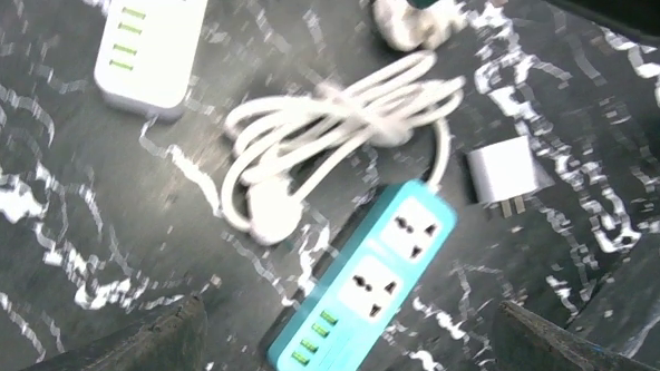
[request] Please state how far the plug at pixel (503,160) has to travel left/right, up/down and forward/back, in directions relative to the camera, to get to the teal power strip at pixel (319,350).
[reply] left by 13.4 centimeters / down by 13.1 centimeters / back by 4.9 centimeters
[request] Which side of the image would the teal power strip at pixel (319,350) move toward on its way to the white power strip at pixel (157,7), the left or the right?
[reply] left
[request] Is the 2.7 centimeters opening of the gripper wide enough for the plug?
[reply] nope
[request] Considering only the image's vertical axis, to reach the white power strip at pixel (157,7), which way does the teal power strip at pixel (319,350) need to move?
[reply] up
